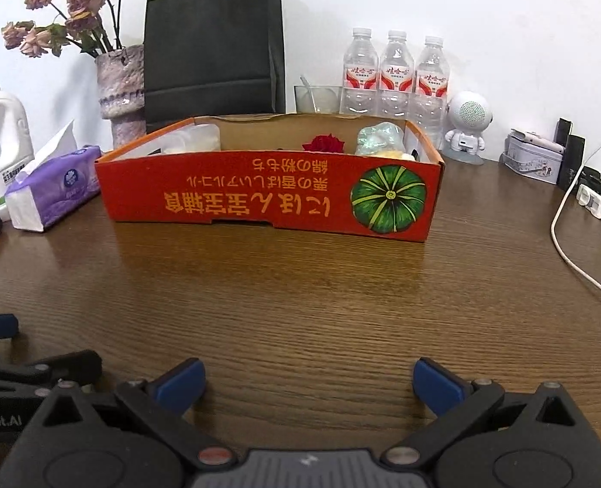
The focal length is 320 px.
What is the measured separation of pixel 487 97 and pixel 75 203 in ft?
2.355

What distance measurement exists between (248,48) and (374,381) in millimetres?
516

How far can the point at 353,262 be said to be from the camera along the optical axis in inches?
9.24

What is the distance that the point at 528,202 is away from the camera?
367 millimetres

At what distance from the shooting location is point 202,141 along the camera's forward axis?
0.405 meters

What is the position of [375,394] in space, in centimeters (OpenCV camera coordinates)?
(3.6, 7.2, 13.9)

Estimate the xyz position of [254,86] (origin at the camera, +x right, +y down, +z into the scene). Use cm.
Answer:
(-7.8, -26.5, 48.8)

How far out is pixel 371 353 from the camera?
161 millimetres

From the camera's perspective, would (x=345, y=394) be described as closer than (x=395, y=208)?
Yes

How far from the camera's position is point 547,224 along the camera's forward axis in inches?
12.26

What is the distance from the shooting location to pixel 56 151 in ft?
1.067

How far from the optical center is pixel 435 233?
0.276 meters

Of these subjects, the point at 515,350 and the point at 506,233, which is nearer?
the point at 515,350

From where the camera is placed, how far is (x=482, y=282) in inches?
8.39

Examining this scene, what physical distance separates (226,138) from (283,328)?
38.4 cm

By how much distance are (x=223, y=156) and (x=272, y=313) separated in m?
0.142

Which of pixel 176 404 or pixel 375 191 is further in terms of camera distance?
pixel 375 191

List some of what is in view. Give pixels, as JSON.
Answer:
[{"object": "power strip", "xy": [597, 200]}]
